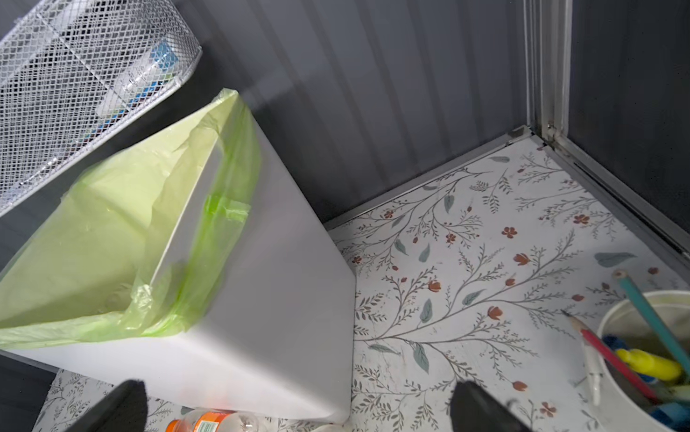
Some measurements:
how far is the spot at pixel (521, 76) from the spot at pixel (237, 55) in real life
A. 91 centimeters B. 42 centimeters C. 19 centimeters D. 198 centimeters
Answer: B. 42 centimeters
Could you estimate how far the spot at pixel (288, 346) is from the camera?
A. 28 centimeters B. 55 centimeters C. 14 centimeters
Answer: A. 28 centimeters
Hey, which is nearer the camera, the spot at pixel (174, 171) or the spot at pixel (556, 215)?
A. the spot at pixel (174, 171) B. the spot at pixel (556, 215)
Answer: A. the spot at pixel (174, 171)
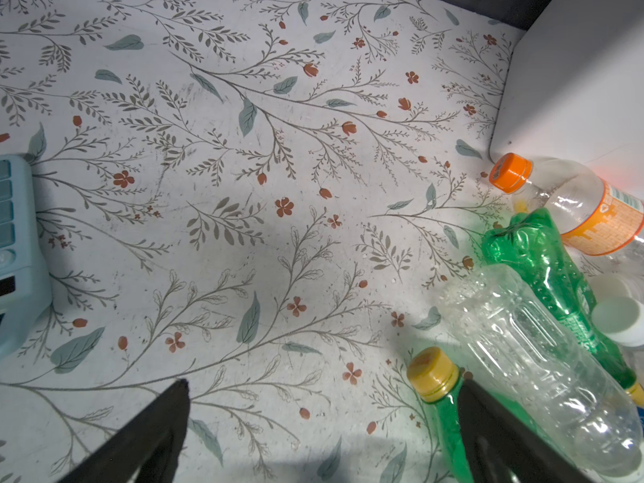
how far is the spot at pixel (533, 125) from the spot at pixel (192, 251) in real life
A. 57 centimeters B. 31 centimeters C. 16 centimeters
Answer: B. 31 centimeters
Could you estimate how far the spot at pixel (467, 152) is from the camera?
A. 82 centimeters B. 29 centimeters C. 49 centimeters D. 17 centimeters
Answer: B. 29 centimeters
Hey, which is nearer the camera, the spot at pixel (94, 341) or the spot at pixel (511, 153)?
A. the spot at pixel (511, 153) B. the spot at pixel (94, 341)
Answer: B. the spot at pixel (94, 341)
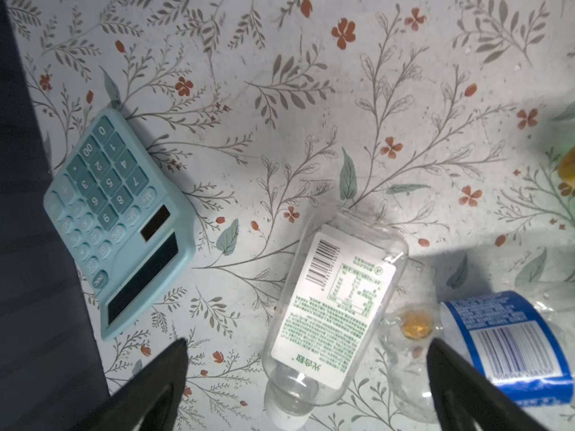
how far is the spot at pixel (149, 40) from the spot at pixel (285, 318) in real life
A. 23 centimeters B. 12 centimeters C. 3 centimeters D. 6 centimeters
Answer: A. 23 centimeters
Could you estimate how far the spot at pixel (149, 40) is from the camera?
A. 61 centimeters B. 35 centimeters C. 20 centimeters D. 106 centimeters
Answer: C. 20 centimeters
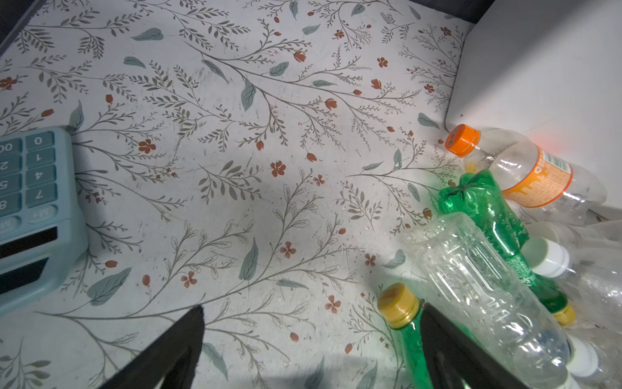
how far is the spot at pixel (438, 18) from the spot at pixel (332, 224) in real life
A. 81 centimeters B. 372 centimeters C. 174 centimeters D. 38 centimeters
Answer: D. 38 centimeters
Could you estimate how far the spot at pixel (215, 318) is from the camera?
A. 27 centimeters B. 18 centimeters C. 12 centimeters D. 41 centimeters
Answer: B. 18 centimeters
